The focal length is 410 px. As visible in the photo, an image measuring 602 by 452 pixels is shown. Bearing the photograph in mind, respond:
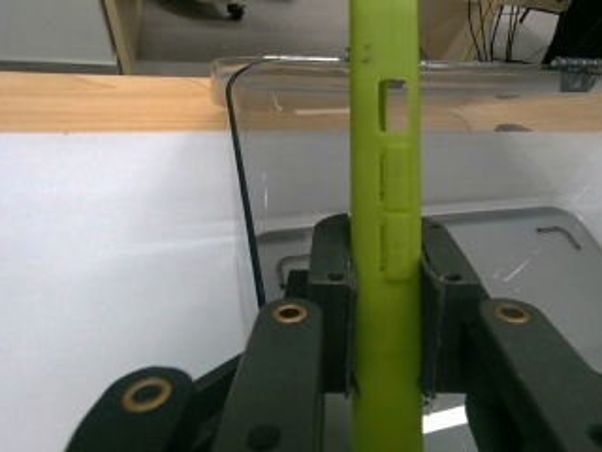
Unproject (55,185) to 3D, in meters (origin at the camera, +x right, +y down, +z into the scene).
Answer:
(-0.132, -0.022, 0.232)

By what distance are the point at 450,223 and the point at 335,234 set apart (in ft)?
0.529

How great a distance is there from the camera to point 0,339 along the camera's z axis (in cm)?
17.7

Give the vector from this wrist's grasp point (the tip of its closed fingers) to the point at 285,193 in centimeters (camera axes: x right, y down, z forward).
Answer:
(-2.8, -2.7, 13.2)

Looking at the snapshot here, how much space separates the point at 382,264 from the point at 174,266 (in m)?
0.142

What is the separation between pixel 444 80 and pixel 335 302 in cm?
13.4

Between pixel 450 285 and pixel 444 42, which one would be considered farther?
pixel 444 42

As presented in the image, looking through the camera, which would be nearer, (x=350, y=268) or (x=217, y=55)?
(x=350, y=268)

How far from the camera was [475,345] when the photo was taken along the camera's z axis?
0.072 m

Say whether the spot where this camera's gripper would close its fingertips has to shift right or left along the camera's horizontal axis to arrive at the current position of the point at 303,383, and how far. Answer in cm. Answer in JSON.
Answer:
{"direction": "left", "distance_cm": 1.9}

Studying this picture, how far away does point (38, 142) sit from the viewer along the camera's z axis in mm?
251

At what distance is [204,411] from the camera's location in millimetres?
67

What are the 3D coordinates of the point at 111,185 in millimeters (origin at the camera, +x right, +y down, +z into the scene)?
(-104, -23, 236)

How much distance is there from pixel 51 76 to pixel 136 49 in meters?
1.327

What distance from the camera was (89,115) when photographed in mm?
299

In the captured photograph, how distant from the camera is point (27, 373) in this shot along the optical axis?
6.68 inches

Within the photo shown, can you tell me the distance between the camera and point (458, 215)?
0.248m

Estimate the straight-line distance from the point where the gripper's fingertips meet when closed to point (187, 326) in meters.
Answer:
0.110

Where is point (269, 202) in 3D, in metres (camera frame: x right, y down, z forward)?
(-0.017, -0.014, 0.239)

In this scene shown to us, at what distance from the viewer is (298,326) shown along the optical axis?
0.070 metres

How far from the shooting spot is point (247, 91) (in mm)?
145

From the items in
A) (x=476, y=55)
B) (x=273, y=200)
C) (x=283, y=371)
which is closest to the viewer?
(x=283, y=371)

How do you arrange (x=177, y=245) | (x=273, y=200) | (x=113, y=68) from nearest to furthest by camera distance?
(x=177, y=245)
(x=273, y=200)
(x=113, y=68)

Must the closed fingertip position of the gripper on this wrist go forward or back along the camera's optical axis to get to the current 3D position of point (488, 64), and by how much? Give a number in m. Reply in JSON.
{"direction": "forward", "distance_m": 0.064}

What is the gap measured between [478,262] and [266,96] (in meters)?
0.153

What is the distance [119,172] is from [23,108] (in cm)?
11.4

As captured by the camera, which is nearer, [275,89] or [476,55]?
[275,89]
